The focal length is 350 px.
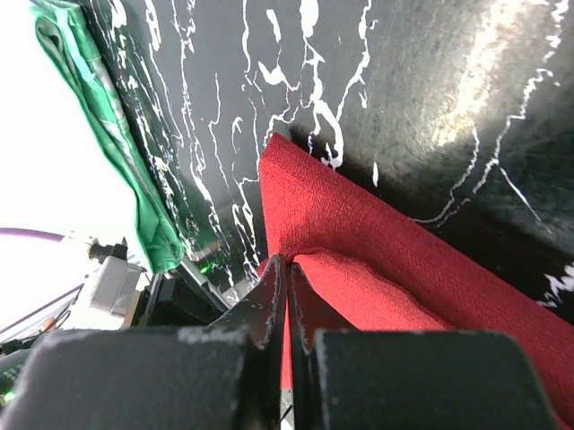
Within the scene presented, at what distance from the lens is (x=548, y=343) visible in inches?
3.79

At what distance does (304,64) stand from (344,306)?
0.342 ft

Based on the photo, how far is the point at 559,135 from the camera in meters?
0.082

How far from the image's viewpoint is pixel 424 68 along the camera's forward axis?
98 millimetres

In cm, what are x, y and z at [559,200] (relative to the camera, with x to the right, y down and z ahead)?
(6.9, -0.5, 8.9)

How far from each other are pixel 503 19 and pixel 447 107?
0.081 feet

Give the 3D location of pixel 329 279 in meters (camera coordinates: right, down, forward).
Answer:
(0.017, 0.027, 0.156)

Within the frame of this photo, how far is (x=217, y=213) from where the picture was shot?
0.285m

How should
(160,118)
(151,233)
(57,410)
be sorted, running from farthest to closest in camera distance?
1. (151,233)
2. (160,118)
3. (57,410)

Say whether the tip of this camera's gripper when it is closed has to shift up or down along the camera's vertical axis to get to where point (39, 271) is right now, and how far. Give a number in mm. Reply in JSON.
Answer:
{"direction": "down", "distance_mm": 84}

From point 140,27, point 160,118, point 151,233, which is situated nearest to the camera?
point 140,27

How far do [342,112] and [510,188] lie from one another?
6.2 cm

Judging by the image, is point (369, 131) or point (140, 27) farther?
point (140, 27)

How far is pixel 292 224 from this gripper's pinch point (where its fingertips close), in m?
0.019

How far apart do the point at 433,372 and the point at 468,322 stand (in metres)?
0.090

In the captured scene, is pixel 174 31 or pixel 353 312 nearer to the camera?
pixel 353 312

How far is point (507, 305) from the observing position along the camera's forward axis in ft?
0.339

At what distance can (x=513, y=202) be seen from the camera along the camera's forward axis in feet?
0.323

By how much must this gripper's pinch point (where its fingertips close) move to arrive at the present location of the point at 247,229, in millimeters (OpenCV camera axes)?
(-29, -11, 105)

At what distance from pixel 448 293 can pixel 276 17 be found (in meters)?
0.115

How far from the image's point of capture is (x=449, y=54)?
91 millimetres

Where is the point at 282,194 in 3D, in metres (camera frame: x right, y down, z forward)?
(-0.004, -0.010, 0.151)

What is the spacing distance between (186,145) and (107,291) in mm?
116

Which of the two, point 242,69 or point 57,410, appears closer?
point 57,410

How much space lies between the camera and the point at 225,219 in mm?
277

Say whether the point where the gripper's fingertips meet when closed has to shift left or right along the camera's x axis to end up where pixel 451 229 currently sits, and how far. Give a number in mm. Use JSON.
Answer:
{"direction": "right", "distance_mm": 57}

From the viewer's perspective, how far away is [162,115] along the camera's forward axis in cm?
26.7
